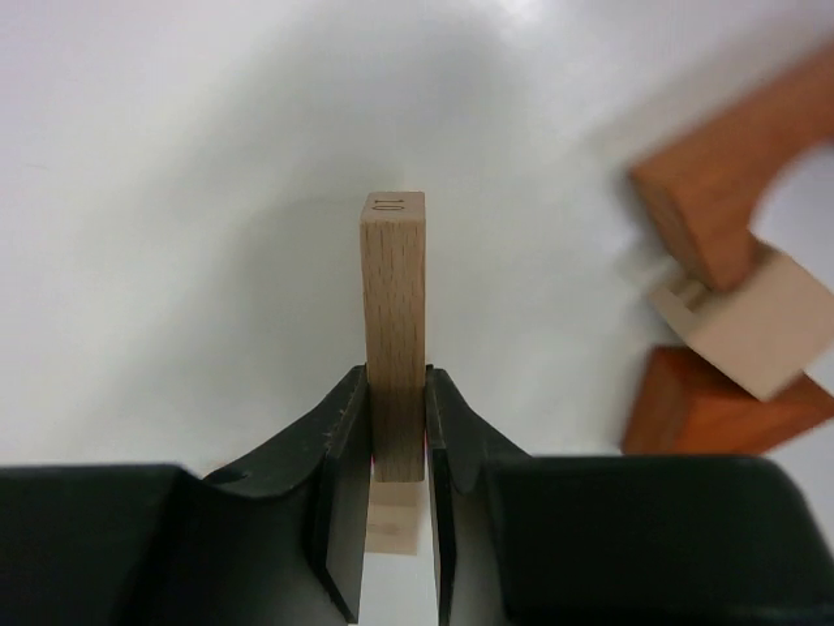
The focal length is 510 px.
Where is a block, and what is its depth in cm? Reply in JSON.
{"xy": [392, 222], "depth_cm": 10.8}
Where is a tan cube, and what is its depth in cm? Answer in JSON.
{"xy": [762, 331], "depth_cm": 12.2}
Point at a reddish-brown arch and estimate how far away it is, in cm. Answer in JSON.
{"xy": [701, 185], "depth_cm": 10.9}
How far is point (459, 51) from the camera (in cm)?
12.5
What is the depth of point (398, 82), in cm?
12.8
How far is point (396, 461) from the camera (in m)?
0.135
